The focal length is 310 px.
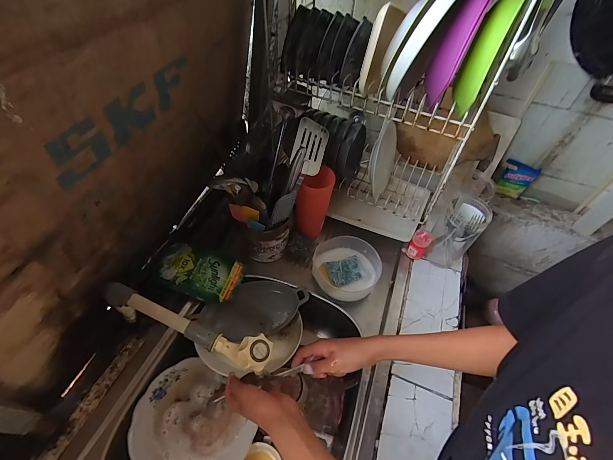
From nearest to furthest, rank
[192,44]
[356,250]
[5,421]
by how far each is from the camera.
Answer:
[5,421], [192,44], [356,250]

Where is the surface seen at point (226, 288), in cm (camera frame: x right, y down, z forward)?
(-17.8, 13.1, 68.0)

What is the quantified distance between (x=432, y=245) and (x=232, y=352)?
0.533m

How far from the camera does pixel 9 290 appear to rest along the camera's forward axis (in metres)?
0.384

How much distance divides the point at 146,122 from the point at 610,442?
62.9cm

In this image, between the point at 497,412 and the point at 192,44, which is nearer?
the point at 497,412

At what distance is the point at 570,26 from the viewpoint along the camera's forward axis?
0.675 m

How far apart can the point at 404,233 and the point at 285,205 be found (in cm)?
31.5

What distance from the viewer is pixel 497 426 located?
0.286 m

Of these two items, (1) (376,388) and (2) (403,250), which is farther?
(2) (403,250)

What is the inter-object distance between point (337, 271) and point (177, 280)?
34.5 cm

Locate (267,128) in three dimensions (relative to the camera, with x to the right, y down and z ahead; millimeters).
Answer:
(-102, -263, 797)

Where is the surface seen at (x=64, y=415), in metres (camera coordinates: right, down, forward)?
(-0.407, 0.311, 0.515)

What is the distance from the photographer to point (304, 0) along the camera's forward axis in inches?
38.00

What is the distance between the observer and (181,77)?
545mm

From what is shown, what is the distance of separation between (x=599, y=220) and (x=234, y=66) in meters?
1.096

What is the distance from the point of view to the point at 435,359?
0.468m

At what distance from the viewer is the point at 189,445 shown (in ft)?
1.710

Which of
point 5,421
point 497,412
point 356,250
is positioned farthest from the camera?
point 356,250

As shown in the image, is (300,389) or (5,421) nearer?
(5,421)

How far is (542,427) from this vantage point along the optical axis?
0.229m

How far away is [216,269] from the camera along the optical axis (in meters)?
0.686

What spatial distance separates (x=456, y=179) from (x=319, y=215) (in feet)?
1.298
